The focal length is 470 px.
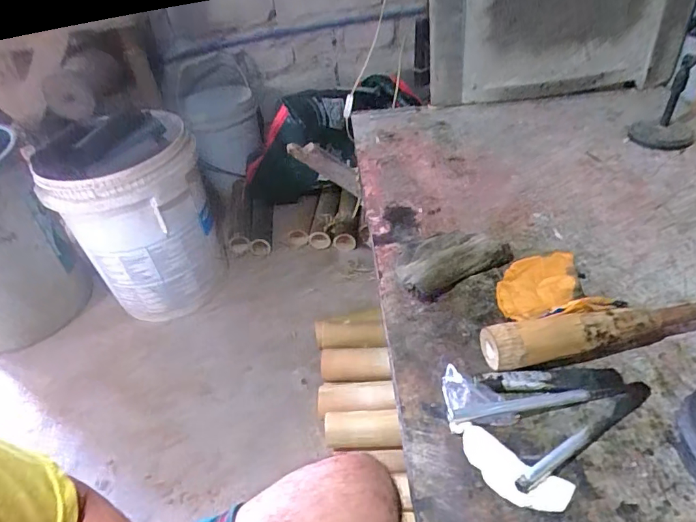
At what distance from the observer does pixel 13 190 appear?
3.828ft

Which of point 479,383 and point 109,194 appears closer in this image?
point 479,383

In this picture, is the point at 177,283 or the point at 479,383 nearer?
the point at 479,383

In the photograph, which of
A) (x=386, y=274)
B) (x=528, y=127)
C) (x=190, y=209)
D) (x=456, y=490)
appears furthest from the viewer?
(x=190, y=209)

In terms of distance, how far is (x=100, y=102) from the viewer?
3.984ft

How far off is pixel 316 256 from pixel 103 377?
0.685m

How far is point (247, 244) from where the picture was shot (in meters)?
1.539

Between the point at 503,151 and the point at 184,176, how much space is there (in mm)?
739

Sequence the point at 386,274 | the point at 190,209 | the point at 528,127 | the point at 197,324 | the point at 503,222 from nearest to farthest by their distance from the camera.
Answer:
1. the point at 386,274
2. the point at 503,222
3. the point at 528,127
4. the point at 190,209
5. the point at 197,324

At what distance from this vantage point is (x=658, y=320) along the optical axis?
53.2cm

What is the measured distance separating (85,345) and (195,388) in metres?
0.361

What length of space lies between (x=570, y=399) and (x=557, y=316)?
0.092 meters

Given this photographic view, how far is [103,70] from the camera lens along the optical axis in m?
1.162

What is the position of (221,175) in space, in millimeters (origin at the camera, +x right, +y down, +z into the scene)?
(-489, -331, 1826)

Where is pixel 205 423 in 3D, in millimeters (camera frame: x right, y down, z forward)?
(-334, 381, 1113)

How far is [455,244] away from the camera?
0.676m

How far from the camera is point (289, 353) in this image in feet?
4.200

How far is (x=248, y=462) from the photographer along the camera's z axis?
100.8cm

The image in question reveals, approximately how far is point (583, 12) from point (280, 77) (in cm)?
105.7

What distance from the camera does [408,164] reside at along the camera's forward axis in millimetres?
914

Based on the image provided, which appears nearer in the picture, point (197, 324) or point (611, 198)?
point (611, 198)

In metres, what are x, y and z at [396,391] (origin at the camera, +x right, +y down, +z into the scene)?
(0.053, 0.143, 0.521)

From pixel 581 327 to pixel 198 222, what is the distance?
1.020 metres
